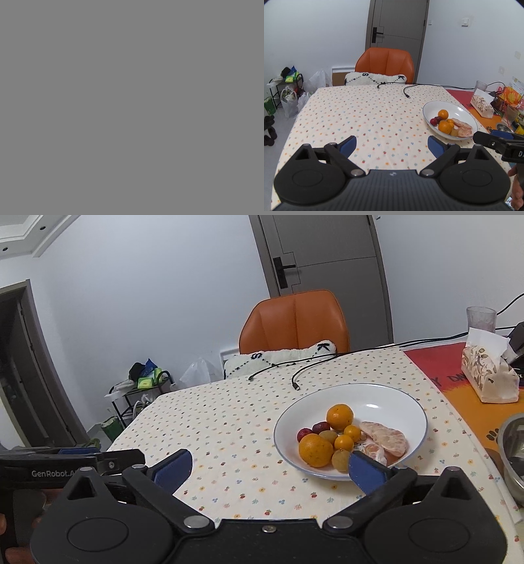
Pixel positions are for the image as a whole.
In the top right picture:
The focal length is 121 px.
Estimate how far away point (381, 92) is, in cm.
54.6
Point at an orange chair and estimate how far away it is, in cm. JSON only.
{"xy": [385, 65], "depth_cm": 96.5}
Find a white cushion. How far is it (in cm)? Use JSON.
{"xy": [375, 78], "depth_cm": 88.2}
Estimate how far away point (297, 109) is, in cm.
131.5
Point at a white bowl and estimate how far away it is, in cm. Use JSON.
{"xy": [453, 111], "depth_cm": 43.4}
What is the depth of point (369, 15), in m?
1.267
